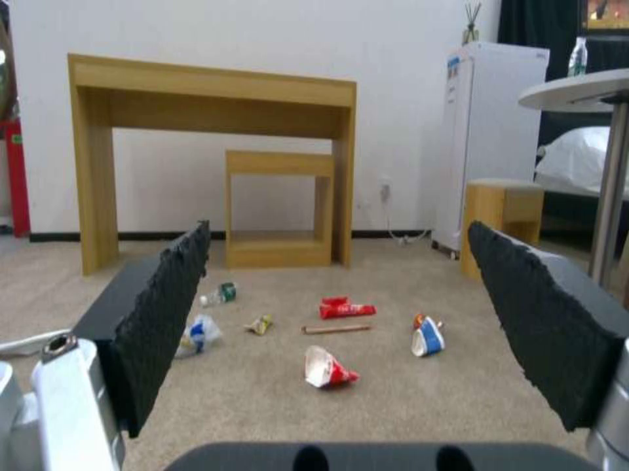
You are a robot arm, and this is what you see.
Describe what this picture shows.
A robot gripper with dark fingers faces a carpeted room where crumpled cups, a bottle and other litter lie on the floor in front of wooden furniture and a white fridge.
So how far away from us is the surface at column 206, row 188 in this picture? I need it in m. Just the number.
2.22
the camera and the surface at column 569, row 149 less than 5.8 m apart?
Yes
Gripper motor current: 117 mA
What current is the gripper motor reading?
The gripper motor current reads 117 mA.
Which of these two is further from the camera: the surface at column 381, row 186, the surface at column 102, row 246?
surface at column 381, row 186
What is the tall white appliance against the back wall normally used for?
It is normally used to keep food and drinks cold.
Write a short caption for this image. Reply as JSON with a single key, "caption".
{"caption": "Litter scattered on a carpeted floor in front of a robot gripper"}
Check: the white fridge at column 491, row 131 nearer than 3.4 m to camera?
Yes
